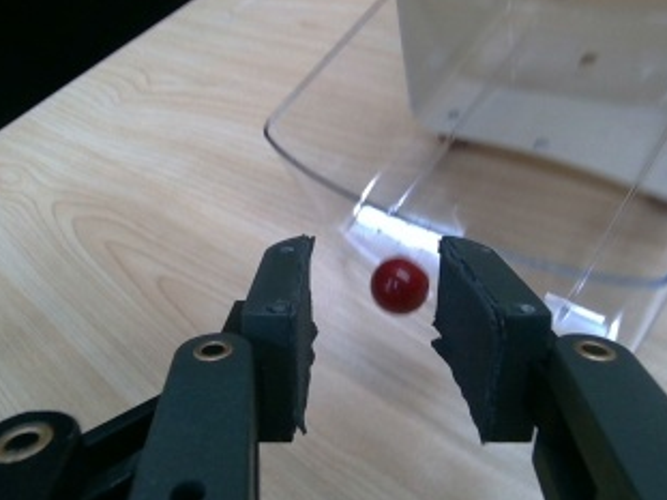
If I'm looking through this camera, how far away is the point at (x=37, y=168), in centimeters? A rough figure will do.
32 cm
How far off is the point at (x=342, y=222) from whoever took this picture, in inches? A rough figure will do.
9 in
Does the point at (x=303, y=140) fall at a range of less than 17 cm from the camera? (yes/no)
no
